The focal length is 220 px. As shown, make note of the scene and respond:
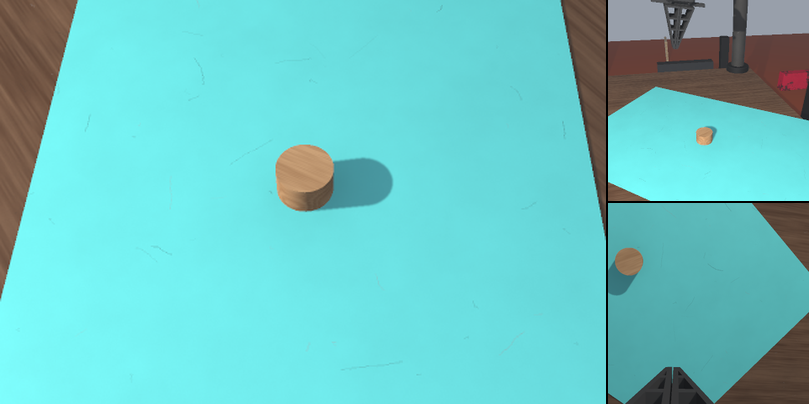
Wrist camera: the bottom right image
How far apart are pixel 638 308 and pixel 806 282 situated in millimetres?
282

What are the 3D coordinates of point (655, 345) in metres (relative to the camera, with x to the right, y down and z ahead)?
(-0.087, 0.070, 0.357)

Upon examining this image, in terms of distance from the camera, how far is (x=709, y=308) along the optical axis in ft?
1.199

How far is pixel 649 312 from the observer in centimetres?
34.1

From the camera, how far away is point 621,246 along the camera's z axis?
30.7 centimetres

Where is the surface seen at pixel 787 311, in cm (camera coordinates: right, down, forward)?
(13.3, 1.4, 40.3)

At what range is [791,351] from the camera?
1.405ft

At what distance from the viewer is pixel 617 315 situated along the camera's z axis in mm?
329

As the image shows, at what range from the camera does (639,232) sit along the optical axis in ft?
1.015

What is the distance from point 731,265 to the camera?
1.173 feet

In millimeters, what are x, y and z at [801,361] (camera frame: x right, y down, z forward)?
(168, 106, 439)

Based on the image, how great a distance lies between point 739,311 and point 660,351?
0.479 ft

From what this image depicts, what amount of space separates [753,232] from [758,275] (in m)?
0.067

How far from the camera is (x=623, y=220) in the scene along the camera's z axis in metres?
0.300

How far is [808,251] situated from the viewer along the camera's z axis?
387 millimetres
